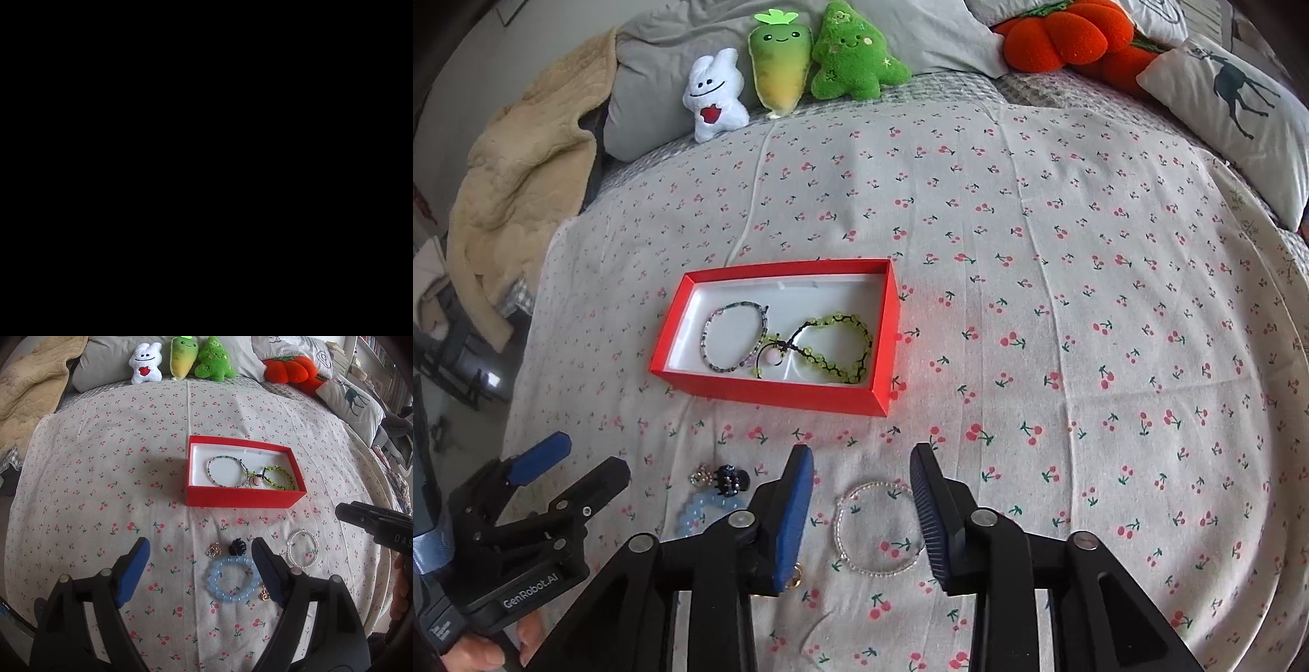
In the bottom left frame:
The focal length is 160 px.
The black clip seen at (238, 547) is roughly 2.4 centimetres across.
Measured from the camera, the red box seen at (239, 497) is 20.9 centimetres away.
